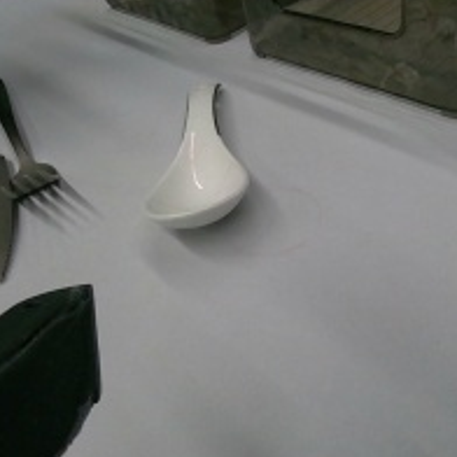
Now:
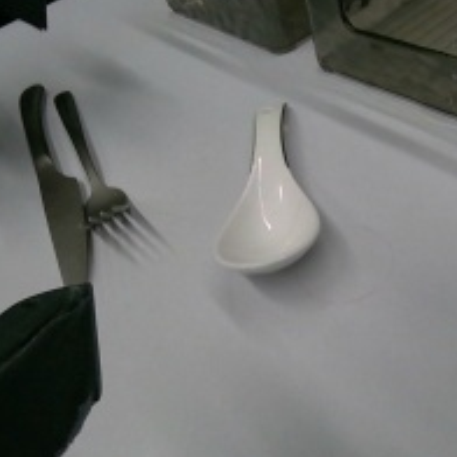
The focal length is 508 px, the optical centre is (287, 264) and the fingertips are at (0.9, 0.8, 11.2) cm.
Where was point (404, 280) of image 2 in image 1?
[331, 232]
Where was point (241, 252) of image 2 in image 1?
[169, 208]
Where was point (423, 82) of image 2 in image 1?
[351, 62]
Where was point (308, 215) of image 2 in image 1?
[237, 174]
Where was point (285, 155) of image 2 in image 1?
[217, 126]
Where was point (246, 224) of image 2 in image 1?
[176, 185]
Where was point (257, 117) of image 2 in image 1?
[190, 95]
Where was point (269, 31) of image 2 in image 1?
[205, 22]
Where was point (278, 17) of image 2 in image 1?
[214, 9]
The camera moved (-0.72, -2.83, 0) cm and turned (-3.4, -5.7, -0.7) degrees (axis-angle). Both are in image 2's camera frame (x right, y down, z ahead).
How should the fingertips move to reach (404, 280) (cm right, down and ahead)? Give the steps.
Same point in image 1: (331, 232)
Lens distortion: small
Without the rotation = (331, 232) rotated by (3.4, 5.7, 0.7) degrees = (384, 202)
Disparity in y = 202 - 280 = -78 px
Pixels from centre = 202 - 264 = -62 px
Depth = (focal length · move down - pixels from centre · move ahead) / disparity = (508 · (-2.83) - (-62) · 0) / (-78) = (-1437.64 - 0) / (-78) = -1437.64 / (-78) = 18.4 cm
Right of the camera = (x - centre x) · depth / focal length = (404 - 287) · 18.4 / 508 = 4.2 cm
Down from the camera = (y - centre y) · depth / focal length = (280 - 264) · 18.4 / 508 = 0.6 cm
Offset = (right, down, depth) - fingertips = (4.2, 0.6, 18.4) - (0.9, 0.8, 11.2) = (3.3, -0.2, 7.2) cm
Would the fingertips close on that exact spot? no
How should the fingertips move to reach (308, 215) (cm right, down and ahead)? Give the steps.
Same point in image 1: (237, 174)
Lens distortion: small
Without the rotation = (237, 174) rotated by (3.4, 5.7, 0.7) degrees = (289, 143)
Disparity in y = 143 - 215 = -72 px
Pixels from centre = 143 - 264 = -121 px
Depth = (focal length · move down - pixels from centre · move ahead) / disparity = (508 · (-2.83) - (-121) · 0) / (-72) = (-1437.64 - 0) / (-72) = -1437.64 / (-72) = 20.0 cm
Right of the camera = (x - centre x) · depth / focal length = (308 - 287) · 20.0 / 508 = 0.8 cm
Down from the camera = (y - centre y) · depth / focal length = (215 - 264) · 20.0 / 508 = -1.9 cm
Offset = (right, down, depth) - fingertips = (0.8, -1.9, 20.0) - (0.9, 0.8, 11.2) = (-0.1, -2.7, 8.8) cm
Would the fingertips close on that exact spot? no
